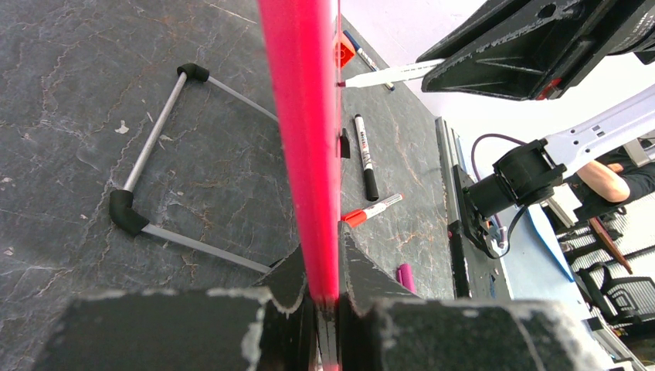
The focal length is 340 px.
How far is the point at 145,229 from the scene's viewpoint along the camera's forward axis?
0.592ft

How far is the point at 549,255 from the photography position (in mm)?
876

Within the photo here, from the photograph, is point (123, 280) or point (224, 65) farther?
point (224, 65)

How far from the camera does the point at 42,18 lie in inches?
8.00

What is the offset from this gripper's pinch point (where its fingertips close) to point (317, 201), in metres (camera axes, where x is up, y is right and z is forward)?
(0.016, -0.001, -0.091)

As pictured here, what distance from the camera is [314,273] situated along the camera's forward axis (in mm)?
71

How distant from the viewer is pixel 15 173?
0.15m

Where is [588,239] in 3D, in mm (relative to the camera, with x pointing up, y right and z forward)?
(-457, 2194, 2849)

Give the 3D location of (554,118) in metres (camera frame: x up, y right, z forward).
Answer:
(0.161, 0.524, 0.784)

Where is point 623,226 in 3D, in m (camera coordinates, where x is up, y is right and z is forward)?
(-0.325, 2.362, 2.692)

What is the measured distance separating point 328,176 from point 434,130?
70.7 cm

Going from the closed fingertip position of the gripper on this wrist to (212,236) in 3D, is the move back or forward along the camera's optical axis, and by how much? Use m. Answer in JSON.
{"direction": "forward", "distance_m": 0.059}

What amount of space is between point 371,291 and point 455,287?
37.2 cm

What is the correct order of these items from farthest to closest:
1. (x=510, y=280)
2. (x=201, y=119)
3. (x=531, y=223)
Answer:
(x=531, y=223) → (x=510, y=280) → (x=201, y=119)

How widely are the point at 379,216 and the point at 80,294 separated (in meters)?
0.27

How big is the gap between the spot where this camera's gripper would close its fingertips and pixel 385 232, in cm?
21.7

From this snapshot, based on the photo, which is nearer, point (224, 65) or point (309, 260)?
point (309, 260)

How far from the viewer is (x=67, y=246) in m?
0.15

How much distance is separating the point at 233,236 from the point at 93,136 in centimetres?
9.9

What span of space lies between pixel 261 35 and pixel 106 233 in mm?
299

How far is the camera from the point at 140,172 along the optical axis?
197 millimetres

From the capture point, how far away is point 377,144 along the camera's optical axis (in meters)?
0.46

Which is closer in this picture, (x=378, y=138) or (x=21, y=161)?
(x=21, y=161)

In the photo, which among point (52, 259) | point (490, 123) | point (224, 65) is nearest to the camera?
point (52, 259)

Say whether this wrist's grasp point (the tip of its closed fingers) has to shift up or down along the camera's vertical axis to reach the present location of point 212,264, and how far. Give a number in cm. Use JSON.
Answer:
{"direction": "down", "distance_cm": 2.8}

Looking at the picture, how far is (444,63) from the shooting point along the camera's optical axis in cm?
22.3

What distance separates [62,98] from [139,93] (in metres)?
0.05
